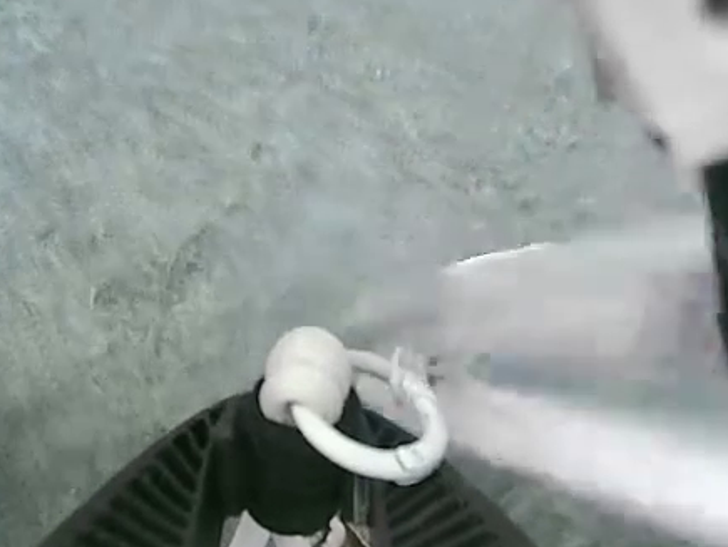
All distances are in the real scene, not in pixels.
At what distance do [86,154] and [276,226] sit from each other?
79mm

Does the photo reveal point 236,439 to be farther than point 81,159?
No

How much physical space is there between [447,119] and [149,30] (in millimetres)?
142

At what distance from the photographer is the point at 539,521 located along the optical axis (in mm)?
268

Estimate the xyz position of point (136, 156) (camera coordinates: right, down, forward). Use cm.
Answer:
(-9.1, -4.7, 30.0)

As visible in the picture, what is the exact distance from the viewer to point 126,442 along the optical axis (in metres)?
0.241

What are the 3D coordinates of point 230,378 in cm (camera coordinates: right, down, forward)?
(-4.6, 3.7, 26.1)

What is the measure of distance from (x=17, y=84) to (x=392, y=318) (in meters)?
0.177

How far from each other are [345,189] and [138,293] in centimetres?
10.1

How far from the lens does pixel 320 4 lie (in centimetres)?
37.1

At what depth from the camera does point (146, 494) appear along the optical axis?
99mm

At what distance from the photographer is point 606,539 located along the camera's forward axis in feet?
0.894

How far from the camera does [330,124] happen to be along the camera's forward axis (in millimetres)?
339

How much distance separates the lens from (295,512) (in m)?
0.116

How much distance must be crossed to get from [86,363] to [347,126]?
0.517ft

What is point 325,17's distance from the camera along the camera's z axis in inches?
14.48

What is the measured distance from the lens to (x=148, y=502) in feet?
0.321

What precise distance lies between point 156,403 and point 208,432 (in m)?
0.142

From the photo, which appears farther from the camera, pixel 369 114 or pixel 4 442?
pixel 369 114

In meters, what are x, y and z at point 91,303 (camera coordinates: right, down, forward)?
(-0.095, 0.011, 0.262)

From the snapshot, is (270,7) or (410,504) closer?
(410,504)

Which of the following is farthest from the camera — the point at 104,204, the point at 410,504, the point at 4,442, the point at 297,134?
the point at 297,134

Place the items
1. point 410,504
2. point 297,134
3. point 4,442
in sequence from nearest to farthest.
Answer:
point 410,504 → point 4,442 → point 297,134
